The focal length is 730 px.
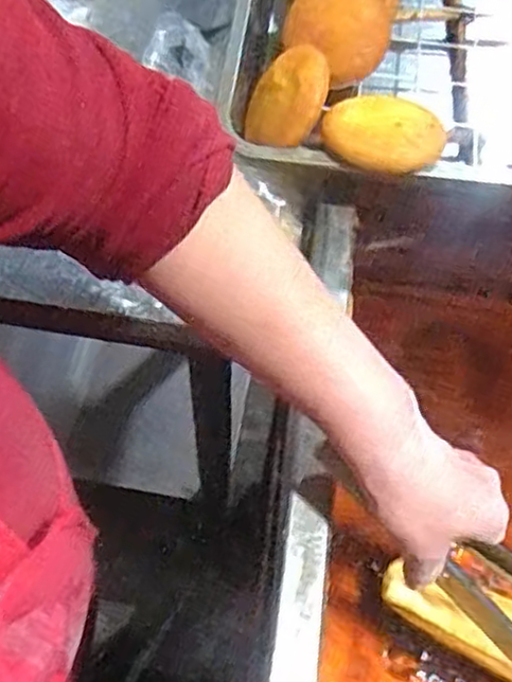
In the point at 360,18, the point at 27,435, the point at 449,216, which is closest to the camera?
the point at 27,435

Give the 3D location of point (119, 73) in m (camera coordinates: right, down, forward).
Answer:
(-0.062, -0.120, 0.329)

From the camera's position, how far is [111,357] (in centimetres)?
114.8

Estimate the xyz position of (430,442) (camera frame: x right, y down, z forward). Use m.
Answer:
(0.095, 0.056, 0.406)

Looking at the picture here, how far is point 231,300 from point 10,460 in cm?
13.6

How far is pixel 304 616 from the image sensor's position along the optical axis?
0.414m

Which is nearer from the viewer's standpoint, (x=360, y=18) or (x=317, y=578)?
(x=317, y=578)

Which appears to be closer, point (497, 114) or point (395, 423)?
point (395, 423)

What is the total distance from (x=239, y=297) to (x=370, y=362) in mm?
80

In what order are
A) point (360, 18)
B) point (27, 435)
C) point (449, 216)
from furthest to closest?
point (449, 216) → point (360, 18) → point (27, 435)

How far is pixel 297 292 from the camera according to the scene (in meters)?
0.378

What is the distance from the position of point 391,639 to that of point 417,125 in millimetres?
370

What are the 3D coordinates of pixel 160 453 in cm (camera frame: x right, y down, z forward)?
(-15.2, 17.9, 114.2)

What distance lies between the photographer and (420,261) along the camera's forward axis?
66.3 centimetres

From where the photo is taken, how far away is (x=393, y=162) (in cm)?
51.6

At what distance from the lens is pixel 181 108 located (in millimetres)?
353

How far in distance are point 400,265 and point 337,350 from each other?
1.016 ft

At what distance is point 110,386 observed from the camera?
1154mm

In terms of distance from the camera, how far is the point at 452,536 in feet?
1.331

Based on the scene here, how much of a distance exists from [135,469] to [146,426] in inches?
2.83

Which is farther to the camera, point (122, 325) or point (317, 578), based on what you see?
point (122, 325)

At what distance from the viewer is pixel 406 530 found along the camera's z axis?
39.5 cm

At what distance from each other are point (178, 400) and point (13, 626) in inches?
33.98
